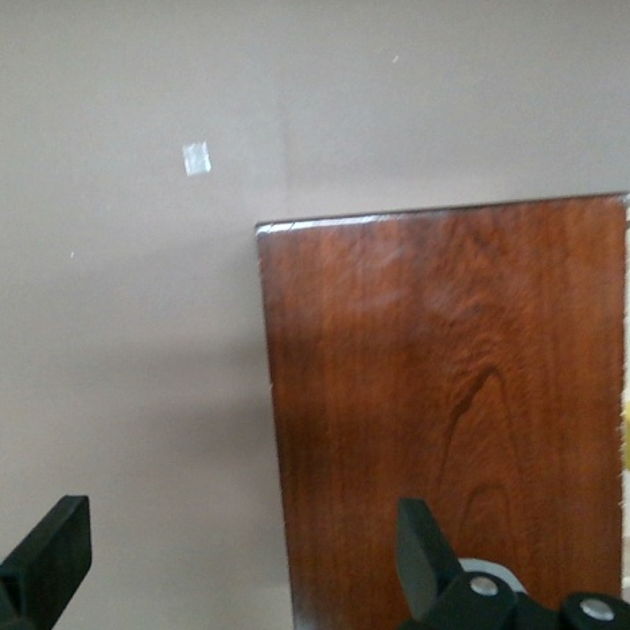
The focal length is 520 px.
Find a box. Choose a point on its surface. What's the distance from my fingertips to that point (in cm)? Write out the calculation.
Where the fingertips would meet: pixel (244, 510), depth ~ 16.4 cm
Box: pixel (447, 413), depth ~ 37.6 cm
Ahead = object depth - fingertip depth = 37.6 - 16.4 = 21.2 cm
Right of the fingertips ~ 13.3 cm
Down from the fingertips ~ 1.1 cm
Distance = sqrt(ahead**2 + right**2 + down**2) = sqrt(21.2**2 + 13.3**2 + 1.1**2) = 25.1 cm
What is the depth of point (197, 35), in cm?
52.9
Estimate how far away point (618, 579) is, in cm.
40.2
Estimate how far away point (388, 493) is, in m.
0.384
